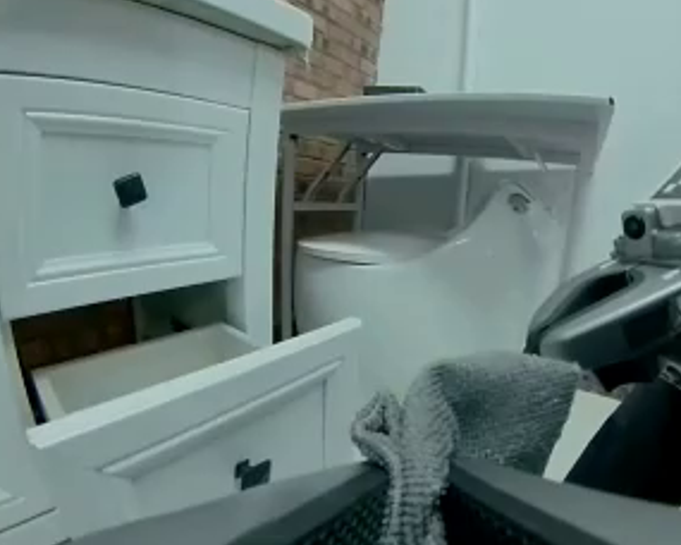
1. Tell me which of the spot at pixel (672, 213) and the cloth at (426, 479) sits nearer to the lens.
The cloth at (426, 479)
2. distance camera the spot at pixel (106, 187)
Approx. 34.6 cm
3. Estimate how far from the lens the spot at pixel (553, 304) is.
Approx. 20.9 cm
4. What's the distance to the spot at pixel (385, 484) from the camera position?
Approx. 8.8 cm
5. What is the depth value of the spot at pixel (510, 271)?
Approx. 68.8 cm
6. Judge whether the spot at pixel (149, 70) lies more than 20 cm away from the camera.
Yes
